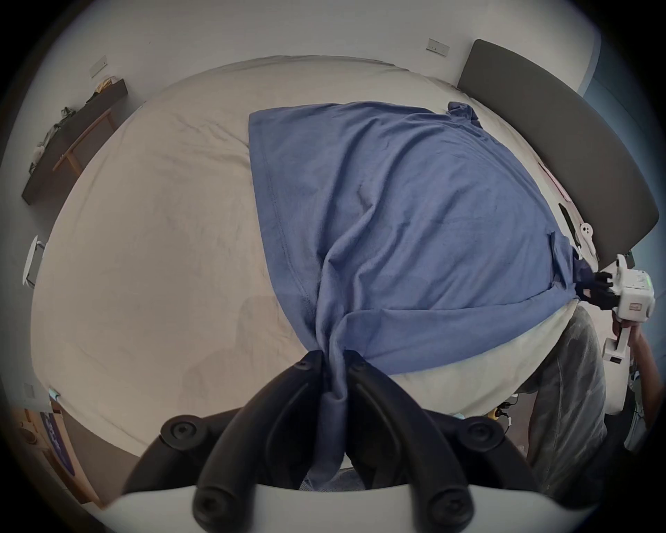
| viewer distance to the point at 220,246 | 164 millimetres |
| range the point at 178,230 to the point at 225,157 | 123 millimetres |
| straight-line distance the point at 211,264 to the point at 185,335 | 68 millimetres |
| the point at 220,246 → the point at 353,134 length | 250 millimetres |
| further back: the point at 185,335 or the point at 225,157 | the point at 225,157 |
